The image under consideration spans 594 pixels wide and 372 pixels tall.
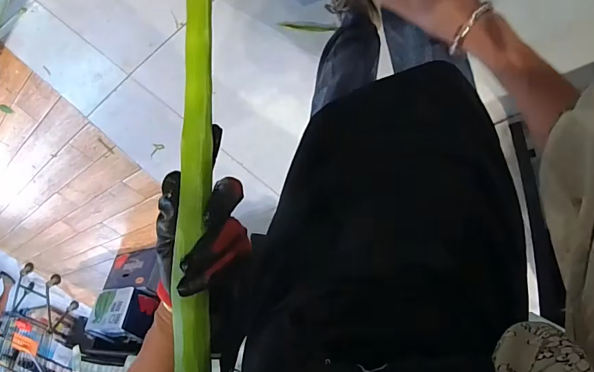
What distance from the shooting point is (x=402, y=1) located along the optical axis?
1.197 ft

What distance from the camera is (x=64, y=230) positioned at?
2310mm

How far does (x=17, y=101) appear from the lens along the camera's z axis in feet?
4.66

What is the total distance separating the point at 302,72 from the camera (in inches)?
45.90

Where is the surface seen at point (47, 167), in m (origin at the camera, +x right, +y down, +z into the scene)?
(-1.178, -0.083, 1.764)

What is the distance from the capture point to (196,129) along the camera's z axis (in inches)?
12.41

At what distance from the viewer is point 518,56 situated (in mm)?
326

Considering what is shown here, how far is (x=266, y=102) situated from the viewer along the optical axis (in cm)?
125.6

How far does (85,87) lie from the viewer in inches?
52.81

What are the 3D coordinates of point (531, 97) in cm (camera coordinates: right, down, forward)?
(20.4, -7.4, 32.1)

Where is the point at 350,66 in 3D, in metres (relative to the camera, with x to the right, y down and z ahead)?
(0.104, -0.223, 0.777)

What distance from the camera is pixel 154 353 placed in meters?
0.36
